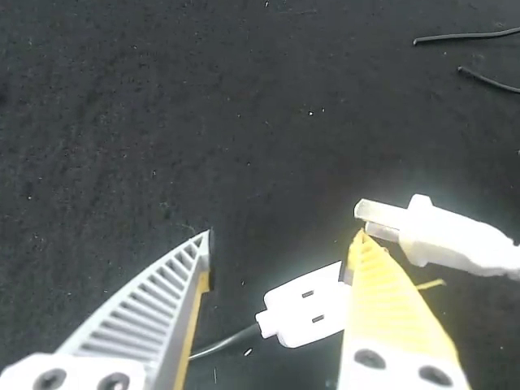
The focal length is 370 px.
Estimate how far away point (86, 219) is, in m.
0.185
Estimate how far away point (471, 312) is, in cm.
19.9
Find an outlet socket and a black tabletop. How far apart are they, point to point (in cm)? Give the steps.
Outlet socket: pixel (301, 315), depth ≈ 17.2 cm
Black tabletop: pixel (163, 98), depth ≈ 21.8 cm
Gap across the image ≈ 13.5 cm
Depth gap = 21.8 - 17.2 = 4.6 cm
Total distance = √(gap across the image² + depth gap²) = √(13.5² + 4.6²) = 14.3 cm
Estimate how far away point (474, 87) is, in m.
0.258
